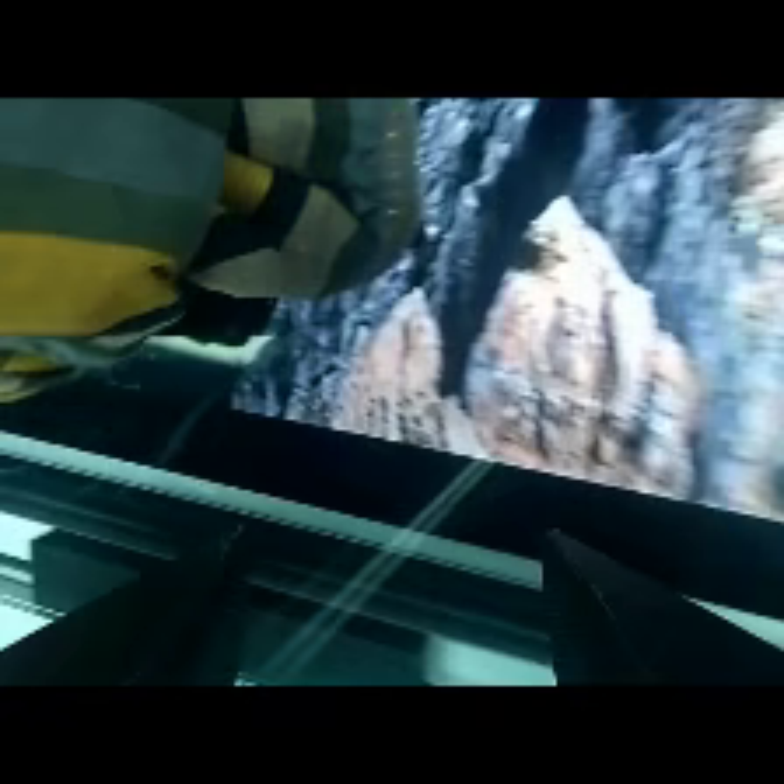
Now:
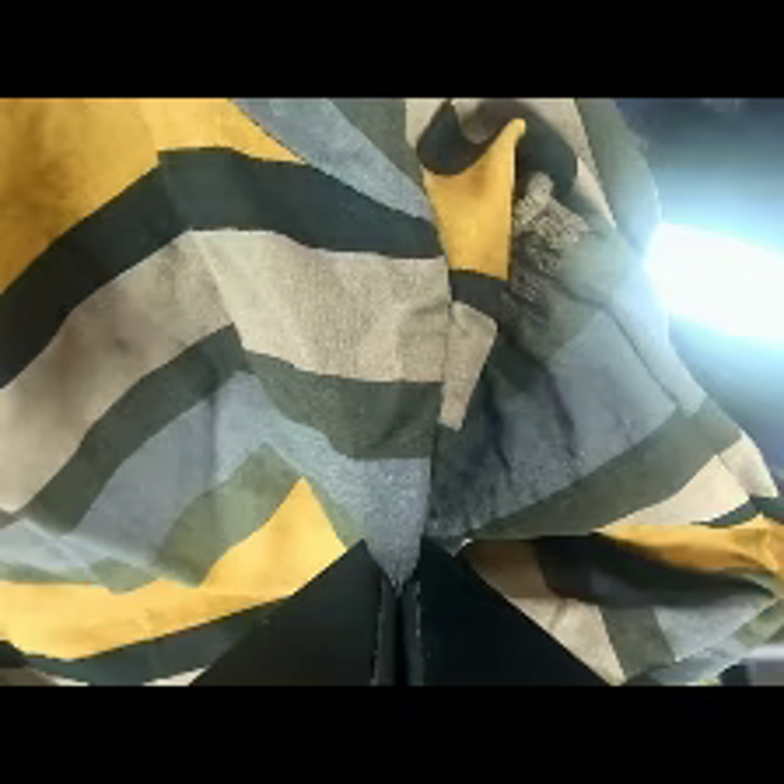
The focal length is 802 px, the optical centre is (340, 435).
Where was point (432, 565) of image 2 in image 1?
on the gripper
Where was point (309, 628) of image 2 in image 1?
on the gripper
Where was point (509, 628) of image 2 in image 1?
on the gripper
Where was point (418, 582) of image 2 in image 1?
on the gripper
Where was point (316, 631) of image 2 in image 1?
on the gripper
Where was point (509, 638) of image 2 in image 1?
on the gripper
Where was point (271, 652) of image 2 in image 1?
on the gripper
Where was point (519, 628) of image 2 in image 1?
on the gripper
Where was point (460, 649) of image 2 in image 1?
on the gripper
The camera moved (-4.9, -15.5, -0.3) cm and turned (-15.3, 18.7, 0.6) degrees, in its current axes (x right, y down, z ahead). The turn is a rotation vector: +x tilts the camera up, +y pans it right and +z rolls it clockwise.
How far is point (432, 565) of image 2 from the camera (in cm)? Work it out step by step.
In image 1: it moves with the camera, so can't triangulate
Depth ≈ 14.2 cm
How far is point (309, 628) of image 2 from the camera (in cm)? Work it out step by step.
In image 1: it moves with the camera, so can't triangulate
Depth ≈ 11.5 cm
